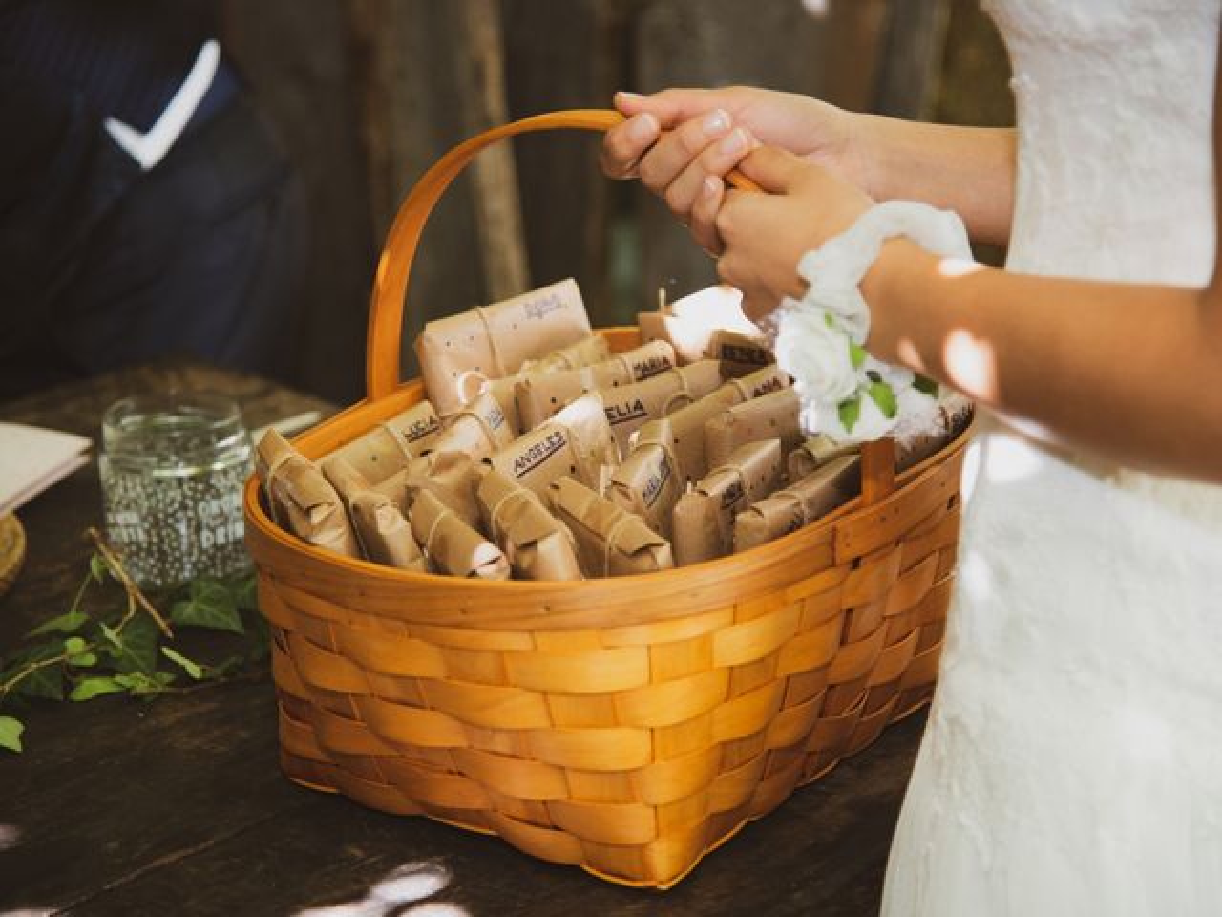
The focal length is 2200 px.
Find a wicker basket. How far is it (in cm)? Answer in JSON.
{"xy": [600, 656], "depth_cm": 121.1}
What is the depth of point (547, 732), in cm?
124.0
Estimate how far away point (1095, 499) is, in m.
1.138
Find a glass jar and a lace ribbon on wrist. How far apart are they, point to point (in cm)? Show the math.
Glass jar: pixel (176, 486), depth ≈ 159.3 cm
Lace ribbon on wrist: pixel (846, 325), depth ≈ 114.2 cm
Offset in the image plane ≈ 44.5 cm
Depth offset = 159.3 − 114.2 = 45.1 cm
Straight-line distance = √(offset in the image plane² + depth offset²) = √(44.5² + 45.1²) = 63.4 cm
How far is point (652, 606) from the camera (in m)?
1.205
